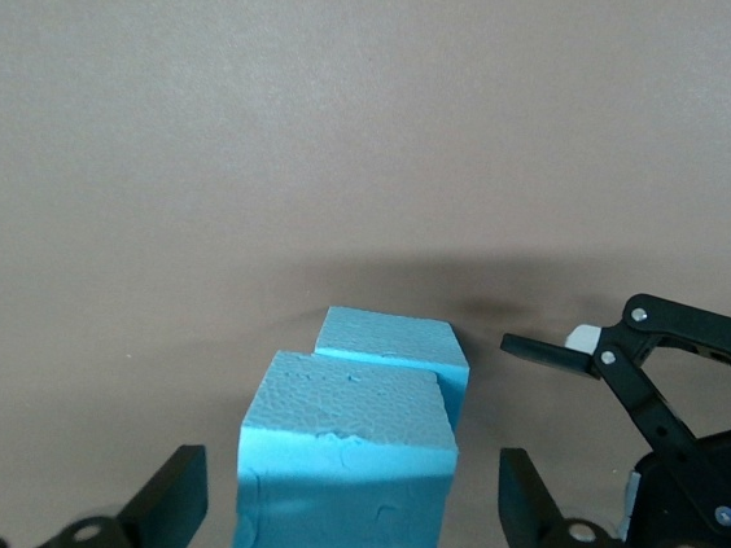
What depth would a depth sensor at the camera report for pixel column 153, row 350? Measure in m.
0.250
What distance separates pixel column 90, row 22 from the camera? Measure in m.
0.220
Please verify whether the lens is less than 0.1 meters from pixel column 48, row 68.
no
In this image, is pixel column 582, row 467 over 0.1 meters away from the camera?
yes
